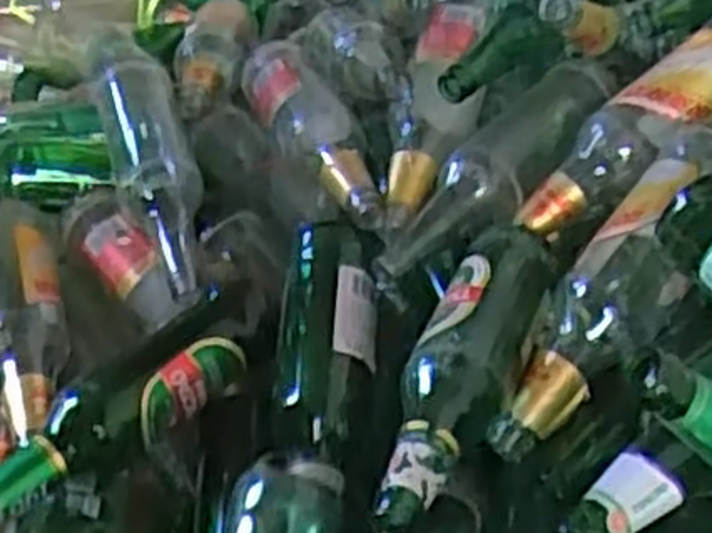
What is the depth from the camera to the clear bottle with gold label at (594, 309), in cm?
74.1
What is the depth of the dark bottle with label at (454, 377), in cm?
70.9
